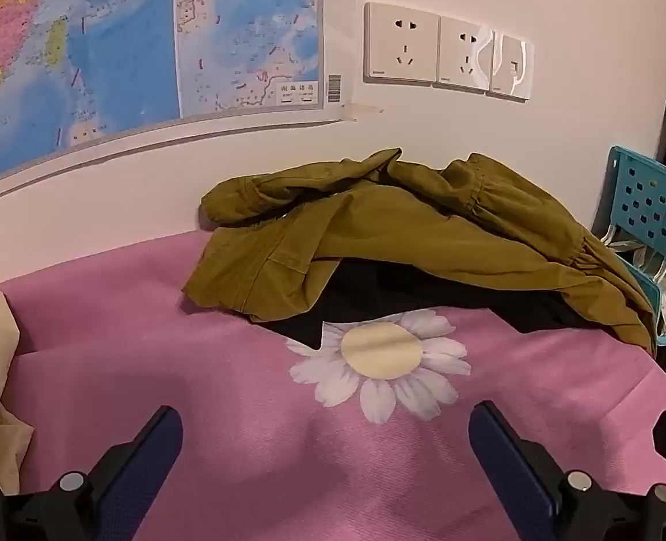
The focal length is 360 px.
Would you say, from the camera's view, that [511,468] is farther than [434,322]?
No

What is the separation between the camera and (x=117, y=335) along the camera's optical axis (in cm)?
26.8

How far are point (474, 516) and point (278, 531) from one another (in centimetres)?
11.2

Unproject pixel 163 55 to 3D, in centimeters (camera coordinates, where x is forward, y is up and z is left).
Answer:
(27.4, 21.6, 16.1)

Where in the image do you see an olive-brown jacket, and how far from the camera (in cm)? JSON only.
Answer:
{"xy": [409, 234], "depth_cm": 28.1}

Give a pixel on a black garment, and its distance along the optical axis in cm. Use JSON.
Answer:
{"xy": [415, 297], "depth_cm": 30.7}

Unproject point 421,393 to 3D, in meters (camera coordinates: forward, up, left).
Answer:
(0.234, -0.086, -0.063)

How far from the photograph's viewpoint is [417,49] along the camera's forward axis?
1.195ft

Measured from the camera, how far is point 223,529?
14.8 cm

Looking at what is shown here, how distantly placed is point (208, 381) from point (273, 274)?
96 millimetres

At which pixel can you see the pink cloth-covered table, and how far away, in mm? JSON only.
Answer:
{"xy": [265, 487], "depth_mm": 173}

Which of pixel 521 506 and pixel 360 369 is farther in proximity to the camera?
pixel 360 369

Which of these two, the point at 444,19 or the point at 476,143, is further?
the point at 476,143

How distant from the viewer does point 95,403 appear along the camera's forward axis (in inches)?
8.17

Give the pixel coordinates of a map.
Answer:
(64, 44)

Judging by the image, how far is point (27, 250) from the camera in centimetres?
30.0

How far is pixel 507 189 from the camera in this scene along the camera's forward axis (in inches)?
11.41

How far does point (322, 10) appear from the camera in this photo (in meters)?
0.306

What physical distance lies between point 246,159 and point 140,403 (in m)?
0.269

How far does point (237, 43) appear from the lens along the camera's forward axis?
297 mm

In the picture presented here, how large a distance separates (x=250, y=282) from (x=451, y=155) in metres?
0.343
